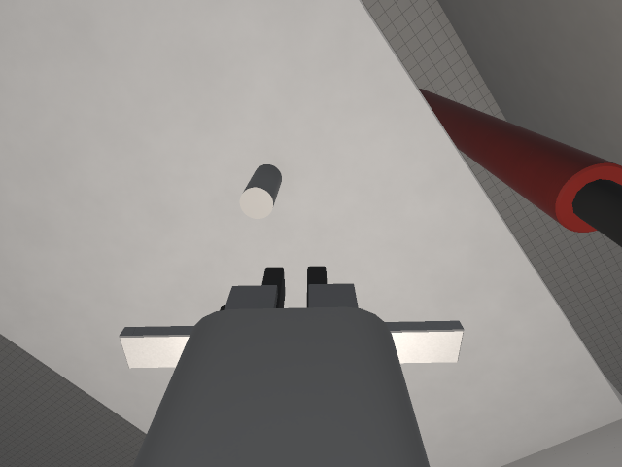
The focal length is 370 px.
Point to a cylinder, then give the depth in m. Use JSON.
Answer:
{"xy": [261, 192], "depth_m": 0.385}

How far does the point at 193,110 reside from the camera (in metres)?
0.44

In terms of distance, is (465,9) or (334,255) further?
(465,9)

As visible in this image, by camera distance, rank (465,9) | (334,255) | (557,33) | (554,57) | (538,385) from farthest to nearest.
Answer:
(465,9) > (554,57) > (557,33) > (538,385) > (334,255)

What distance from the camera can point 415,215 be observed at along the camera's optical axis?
0.49m

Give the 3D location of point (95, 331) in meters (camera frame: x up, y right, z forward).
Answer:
(-0.156, -0.344, 0.592)

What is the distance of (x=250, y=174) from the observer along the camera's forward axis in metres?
0.47

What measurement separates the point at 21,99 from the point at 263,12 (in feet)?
1.00

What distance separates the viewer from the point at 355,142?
1.465 ft

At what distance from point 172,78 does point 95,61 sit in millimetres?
86

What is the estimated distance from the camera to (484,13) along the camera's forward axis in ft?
3.07

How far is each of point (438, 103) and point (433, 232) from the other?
2.041ft

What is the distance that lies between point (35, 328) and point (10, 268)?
11.3cm

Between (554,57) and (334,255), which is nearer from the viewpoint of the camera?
(334,255)

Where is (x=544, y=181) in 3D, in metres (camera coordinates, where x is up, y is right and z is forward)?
(0.067, 0.302, 0.478)

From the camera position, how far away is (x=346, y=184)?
470mm

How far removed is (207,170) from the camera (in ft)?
1.54

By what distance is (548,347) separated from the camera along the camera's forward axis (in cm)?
57.5
